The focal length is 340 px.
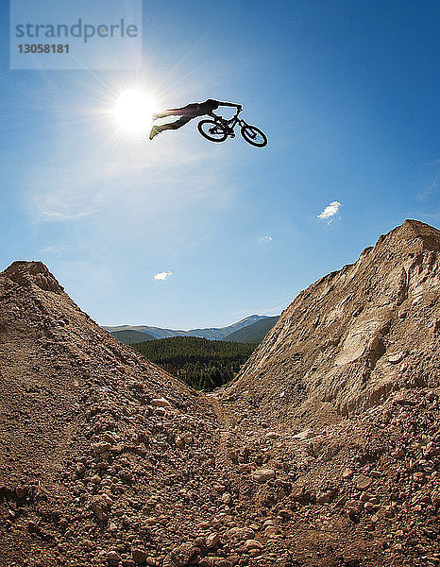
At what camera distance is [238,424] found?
12.8 m

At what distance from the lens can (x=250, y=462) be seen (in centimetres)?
926

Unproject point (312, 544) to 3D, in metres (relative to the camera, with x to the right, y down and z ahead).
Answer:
(1.64, 4.65, 6.00)

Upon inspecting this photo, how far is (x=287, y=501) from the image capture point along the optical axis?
7477 millimetres

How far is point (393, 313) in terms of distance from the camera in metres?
11.7

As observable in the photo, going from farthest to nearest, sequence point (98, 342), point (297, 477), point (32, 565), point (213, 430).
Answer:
point (98, 342), point (213, 430), point (297, 477), point (32, 565)

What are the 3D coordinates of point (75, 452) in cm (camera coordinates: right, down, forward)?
(-335, 389, 778)

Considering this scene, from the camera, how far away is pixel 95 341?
46.6 feet

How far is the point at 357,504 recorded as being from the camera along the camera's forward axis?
22.1 feet

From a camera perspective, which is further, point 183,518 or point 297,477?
point 297,477

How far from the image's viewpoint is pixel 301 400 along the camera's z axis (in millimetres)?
12680

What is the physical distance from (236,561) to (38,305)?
38.0 ft

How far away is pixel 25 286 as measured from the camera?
579 inches

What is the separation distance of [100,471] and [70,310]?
9807mm

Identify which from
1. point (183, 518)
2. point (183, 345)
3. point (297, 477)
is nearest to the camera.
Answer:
point (183, 518)

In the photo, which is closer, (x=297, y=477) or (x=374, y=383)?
(x=297, y=477)

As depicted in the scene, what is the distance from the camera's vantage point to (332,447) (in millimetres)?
8664

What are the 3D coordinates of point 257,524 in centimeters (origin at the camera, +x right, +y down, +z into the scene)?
(76, 488, 685)

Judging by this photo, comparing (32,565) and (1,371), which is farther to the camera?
(1,371)

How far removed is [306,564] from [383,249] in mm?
13040

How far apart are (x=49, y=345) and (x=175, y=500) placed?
7.02 meters

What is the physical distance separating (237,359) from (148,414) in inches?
2142

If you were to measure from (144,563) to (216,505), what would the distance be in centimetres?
226
